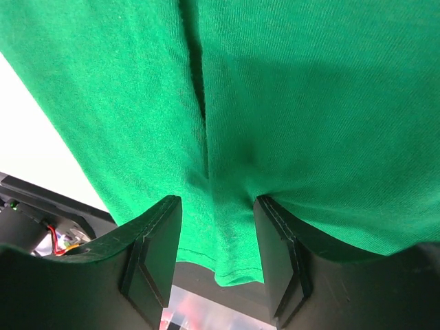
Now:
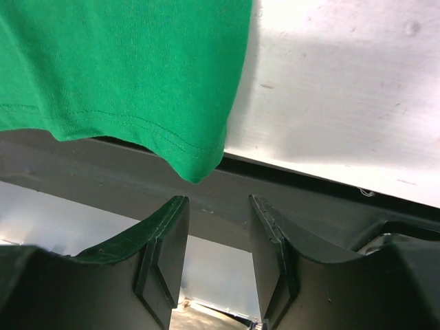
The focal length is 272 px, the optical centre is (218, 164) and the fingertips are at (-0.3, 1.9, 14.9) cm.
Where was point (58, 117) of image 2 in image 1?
[227, 275]
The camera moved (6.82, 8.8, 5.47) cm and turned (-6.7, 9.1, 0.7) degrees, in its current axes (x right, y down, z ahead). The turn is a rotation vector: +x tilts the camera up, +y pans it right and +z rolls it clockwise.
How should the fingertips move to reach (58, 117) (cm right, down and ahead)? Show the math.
Same point in image 1: (227, 275)
Lens distortion: small
With the camera's turn undone = (227, 275) rotated by (6.7, -9.1, -0.7) degrees = (185, 240)
Disparity in x = 185 − 58 = 127 px
Pixels from centre = 185 − 218 = -33 px
Depth = (focal length × move right − pixels from centre × move ahead) / disparity = (272 × 6.82 − (-33) × 5.47) / 127 = (1855.04 − (-180.51)) / 127 = 2035.55 / 127 = 16.0 cm
Right of the camera = (x − centre x) × depth / focal length = (58 − 218) × 16.0 / 272 = -9.4 cm
Down from the camera = (y − centre y) × depth / focal length = (117 − 164) × 16.0 / 272 = -2.8 cm
Offset = (right, down, depth) − fingertips = (-9.4, -2.8, 16.0) − (-0.3, 1.9, 14.9) = (-9.1, -4.7, 1.1) cm
Between the fingers? no
